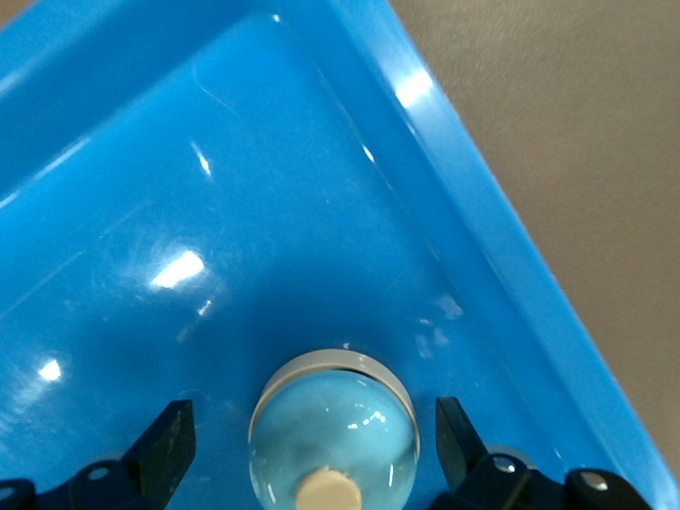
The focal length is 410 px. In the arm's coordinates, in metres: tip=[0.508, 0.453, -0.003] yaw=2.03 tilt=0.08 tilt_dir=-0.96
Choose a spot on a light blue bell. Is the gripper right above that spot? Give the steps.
Light blue bell: pixel (336, 436)
Where the gripper would land: (315, 406)
Error right in the picture: about 0.012 m
Error up in the picture: about 0.010 m (measured parallel to the ground, though from here the point appears below the landing spot)
Picture right, in the arm's axes = (cos(yaw), sin(yaw)) = (cos(2.03), sin(2.03)) = (-0.443, 0.896)
Picture up, in the arm's axes = (-sin(yaw), cos(yaw)) = (-0.896, -0.443)
Move = error right * picture right + error up * picture up = 0.012 * (-0.443, 0.896) + 0.010 * (-0.896, -0.443) = (-0.014, 0.006) m
Goal = tip + move = (0.508, 0.453) + (-0.014, 0.006) = (0.494, 0.459) m
Distance to move = sqrt((-0.014)^2 + 0.006^2) = 0.015 m
Lined up (within 0.02 m)? 0.015 < 0.02, so yes
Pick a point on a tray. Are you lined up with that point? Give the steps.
Tray: pixel (478, 214)
Where the gripper would land: (315, 406)
Error right in the picture: about 0.055 m
Error up in the picture: about 0.077 m
Picture right, in the arm's axes = (cos(yaw), sin(yaw)) = (cos(2.03), sin(2.03)) = (-0.443, 0.896)
Picture up, in the arm's axes = (-sin(yaw), cos(yaw)) = (-0.896, -0.443)
Move = error right * picture right + error up * picture up = 0.055 * (-0.443, 0.896) + 0.077 * (-0.896, -0.443) = (-0.093, 0.015) m
Goal = tip + move = (0.508, 0.453) + (-0.093, 0.015) = (0.415, 0.468) m
Distance to move = sqrt((-0.093)^2 + 0.015^2) = 0.094 m
Lined up (within 0.02 m)? 0.094 >= 0.02, so no
